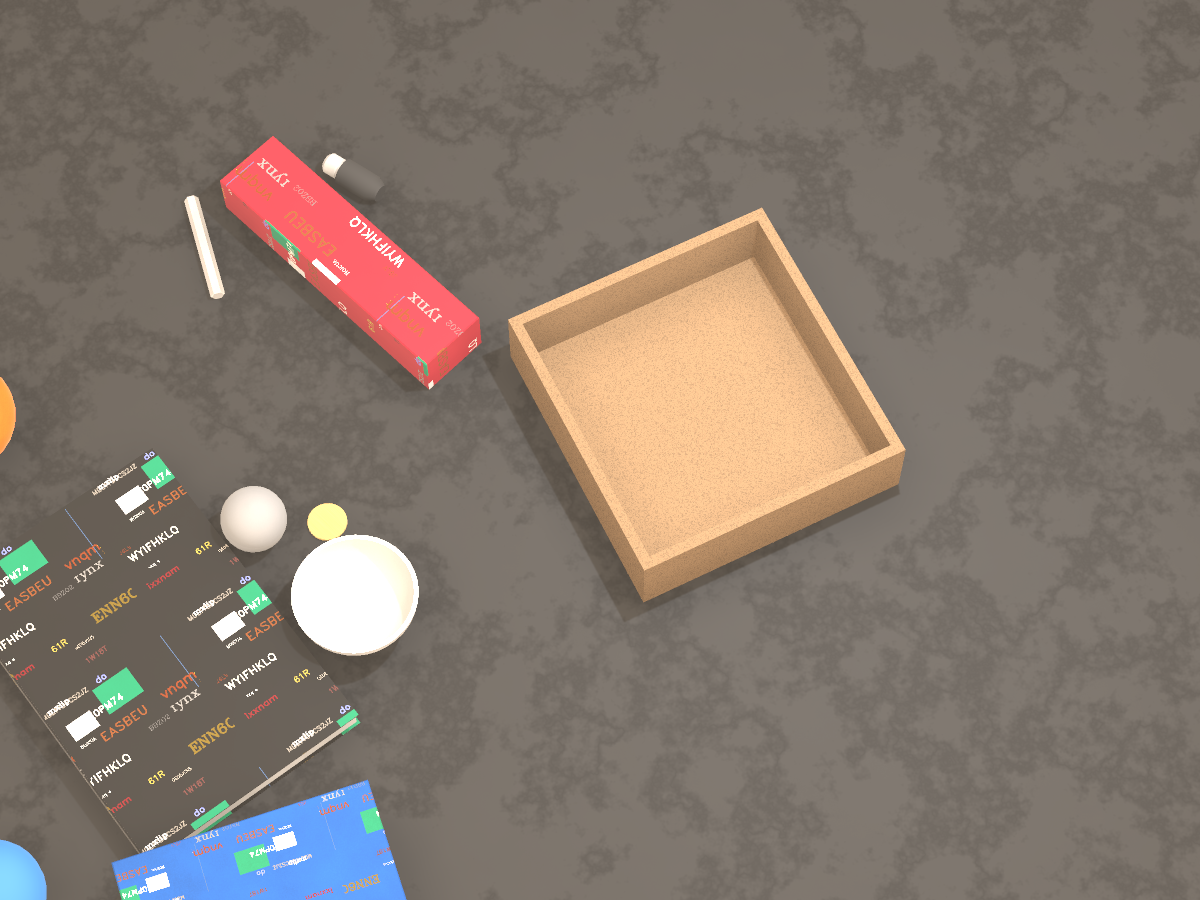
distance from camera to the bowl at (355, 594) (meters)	1.9
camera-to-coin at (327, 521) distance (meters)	2.0
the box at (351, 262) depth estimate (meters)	2.0
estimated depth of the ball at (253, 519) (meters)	1.9
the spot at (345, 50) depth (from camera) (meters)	2.1
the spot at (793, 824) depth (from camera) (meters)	1.9
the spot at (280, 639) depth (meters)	1.9
